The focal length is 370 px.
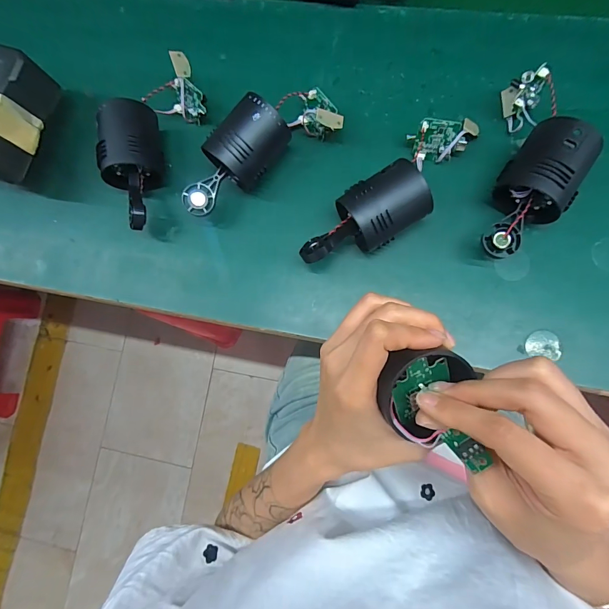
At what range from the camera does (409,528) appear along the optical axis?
0.269 metres

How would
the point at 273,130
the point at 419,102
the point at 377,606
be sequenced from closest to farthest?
1. the point at 377,606
2. the point at 273,130
3. the point at 419,102

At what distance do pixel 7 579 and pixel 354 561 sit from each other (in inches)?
55.70

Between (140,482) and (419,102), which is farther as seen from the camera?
(140,482)

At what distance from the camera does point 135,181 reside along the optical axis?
1.153ft

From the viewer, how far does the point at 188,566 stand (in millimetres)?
294

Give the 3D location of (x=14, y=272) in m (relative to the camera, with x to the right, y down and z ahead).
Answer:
(-0.310, -0.034, 0.390)

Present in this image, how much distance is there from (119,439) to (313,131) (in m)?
1.130

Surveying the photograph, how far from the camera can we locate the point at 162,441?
1110 mm

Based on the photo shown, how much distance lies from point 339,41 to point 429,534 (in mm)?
460

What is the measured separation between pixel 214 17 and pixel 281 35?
8.5 cm

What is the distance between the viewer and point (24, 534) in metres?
1.097

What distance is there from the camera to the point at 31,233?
390 millimetres

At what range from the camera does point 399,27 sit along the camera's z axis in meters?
0.371

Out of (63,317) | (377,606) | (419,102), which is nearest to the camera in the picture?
(377,606)

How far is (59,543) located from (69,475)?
0.208m

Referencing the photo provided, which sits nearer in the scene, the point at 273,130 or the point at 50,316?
the point at 273,130

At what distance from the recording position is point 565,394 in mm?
169

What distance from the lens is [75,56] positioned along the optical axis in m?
0.379

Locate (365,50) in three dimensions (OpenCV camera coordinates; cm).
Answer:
(6.2, -25.9, 37.2)

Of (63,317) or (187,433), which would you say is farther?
(63,317)

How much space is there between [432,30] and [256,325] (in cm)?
34.5

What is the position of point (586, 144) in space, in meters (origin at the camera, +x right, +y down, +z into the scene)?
(0.217, -0.123, 0.282)
